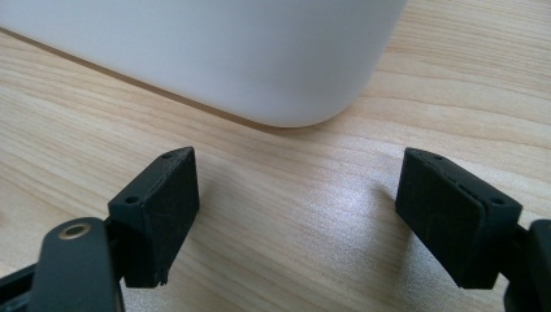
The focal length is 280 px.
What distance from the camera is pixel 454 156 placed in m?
0.114

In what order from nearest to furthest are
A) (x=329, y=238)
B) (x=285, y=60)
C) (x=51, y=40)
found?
(x=285, y=60) < (x=329, y=238) < (x=51, y=40)

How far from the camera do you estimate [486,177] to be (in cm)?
11.0

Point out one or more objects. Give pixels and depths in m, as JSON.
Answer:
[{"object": "white bin", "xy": [228, 52], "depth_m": 0.082}]

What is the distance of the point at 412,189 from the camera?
0.085 meters

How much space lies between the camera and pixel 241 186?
0.351 ft

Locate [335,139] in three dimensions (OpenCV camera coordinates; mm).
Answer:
(25, -7, 117)

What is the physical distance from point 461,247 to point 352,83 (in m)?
0.058

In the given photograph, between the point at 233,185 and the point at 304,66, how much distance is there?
0.051m

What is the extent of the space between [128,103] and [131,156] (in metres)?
0.028

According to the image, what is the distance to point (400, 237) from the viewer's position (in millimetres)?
99

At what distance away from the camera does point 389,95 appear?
0.129 m

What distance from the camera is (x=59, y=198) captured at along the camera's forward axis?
10.4cm

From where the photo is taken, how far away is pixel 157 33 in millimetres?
88

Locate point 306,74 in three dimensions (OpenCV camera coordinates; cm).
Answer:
(0.9, -2.4, 8.3)

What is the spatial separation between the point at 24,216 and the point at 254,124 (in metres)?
0.090

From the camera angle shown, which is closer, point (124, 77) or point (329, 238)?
point (329, 238)

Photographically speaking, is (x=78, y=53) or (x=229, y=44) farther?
(x=78, y=53)
